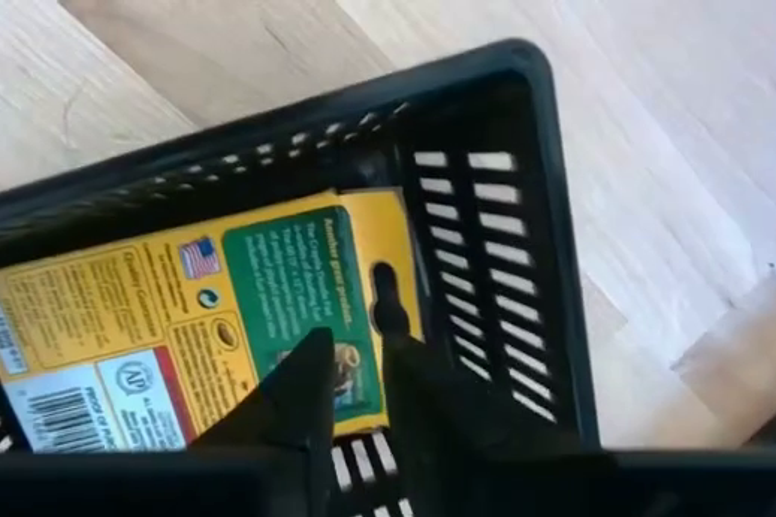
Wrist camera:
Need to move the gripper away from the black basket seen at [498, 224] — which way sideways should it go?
Left.
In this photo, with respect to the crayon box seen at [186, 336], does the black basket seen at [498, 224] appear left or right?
Right.
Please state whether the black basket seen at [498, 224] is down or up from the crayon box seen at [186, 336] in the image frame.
Up.
